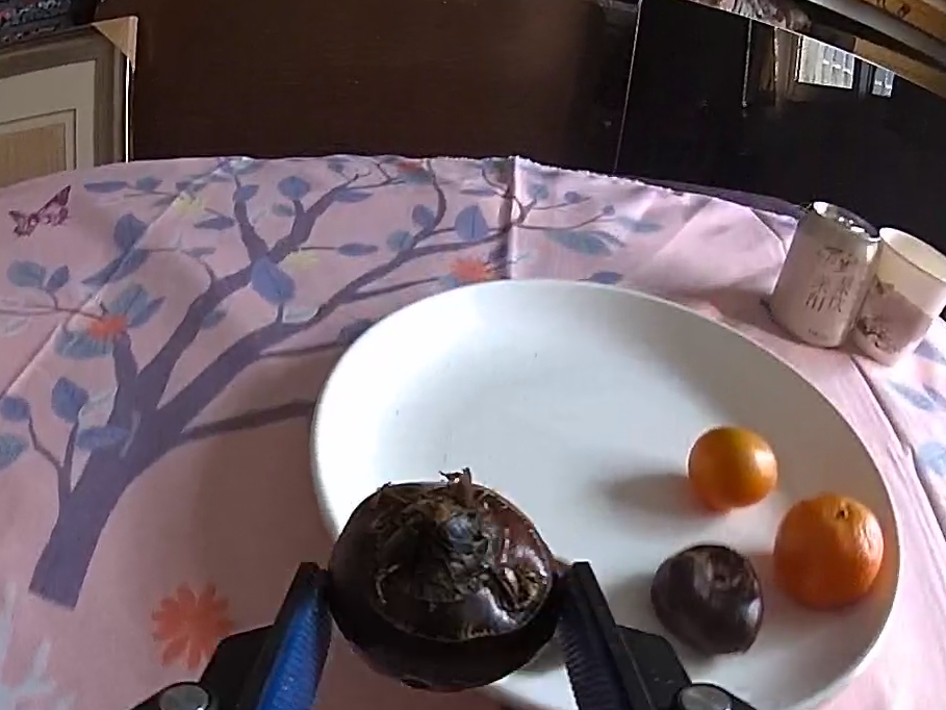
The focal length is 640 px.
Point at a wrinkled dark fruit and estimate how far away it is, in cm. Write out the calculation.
Location: (441, 576)
Edge pixels: (331, 605), (550, 563)
Size in the image = √((550 − 331)² + (605 − 563)²) = 223 px
Real size ≈ 4.0 cm
Depth = focal length × real size ÷ size in the image = 640 × 4.0 ÷ 223 = 11.5 cm
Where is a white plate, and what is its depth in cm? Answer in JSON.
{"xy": [574, 398], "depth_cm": 31.3}
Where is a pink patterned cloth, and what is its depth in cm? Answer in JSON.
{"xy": [43, 482], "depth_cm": 24.1}
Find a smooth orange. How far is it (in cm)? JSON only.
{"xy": [828, 543], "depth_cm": 20.5}
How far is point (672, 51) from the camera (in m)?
0.905
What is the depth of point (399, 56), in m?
0.958
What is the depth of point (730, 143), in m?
1.013
